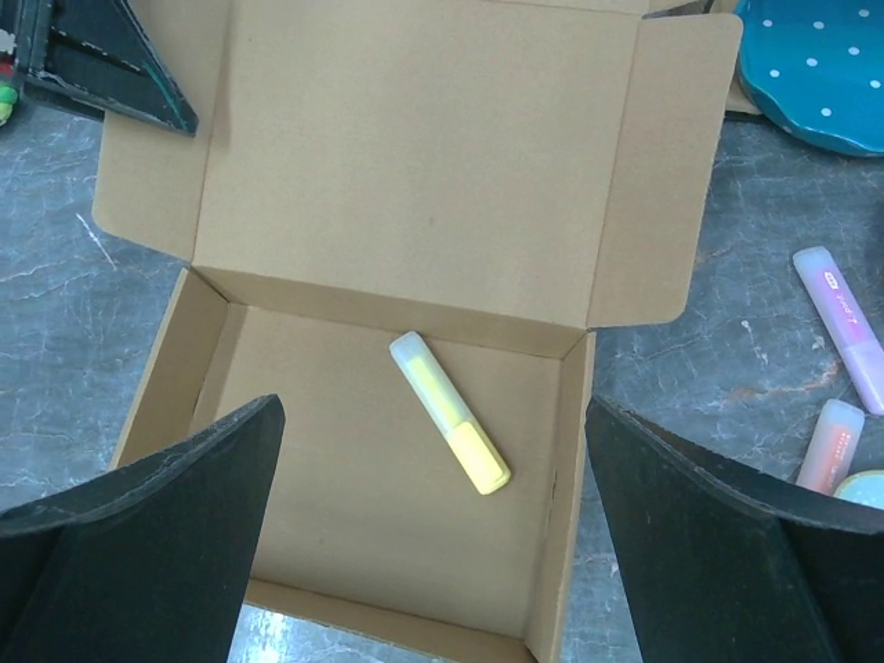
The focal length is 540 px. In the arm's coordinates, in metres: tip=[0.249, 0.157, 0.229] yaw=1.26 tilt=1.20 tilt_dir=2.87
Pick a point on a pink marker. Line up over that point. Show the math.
Pink marker: pixel (843, 316)
Spot straight below the gripper: (463, 472)
Error right in the image ≈ 0.251 m
Error up in the image ≈ 0.095 m
Image right, in the arm's axes = (cos(yaw), sin(yaw)) = (cos(1.26), sin(1.26)) = (0.306, 0.952)
Image up, in the arm's axes = (-sin(yaw), cos(yaw)) = (-0.952, 0.306)
Move = error right × image right + error up × image up = 0.251 × (0.306, 0.952) + 0.095 × (-0.952, 0.306) = (-0.014, 0.268) m
Target = tip + move = (0.249, 0.157) + (-0.014, 0.268) = (0.235, 0.425) m
Distance to move = √((-0.014)² + 0.268²) = 0.268 m
Lined up before the move (within 0.02 m)? 0.268 ≥ 0.02, so no
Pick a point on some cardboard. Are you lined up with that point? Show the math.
Cardboard: pixel (474, 173)
Spot straight below the gripper: (463, 472)
Error right in the image ≈ 0.013 m
Error up in the image ≈ 0.164 m
Image right, in the arm's axes = (cos(yaw), sin(yaw)) = (cos(1.26), sin(1.26)) = (0.306, 0.952)
Image up, in the arm's axes = (-sin(yaw), cos(yaw)) = (-0.952, 0.306)
Move = error right × image right + error up × image up = 0.013 × (0.306, 0.952) + 0.164 × (-0.952, 0.306) = (-0.152, 0.063) m
Target = tip + move = (0.249, 0.157) + (-0.152, 0.063) = (0.097, 0.220) m
Distance to move = √((-0.152)² + 0.063²) = 0.165 m
Lined up (within 0.02 m)? 0.165 ≥ 0.02, so no
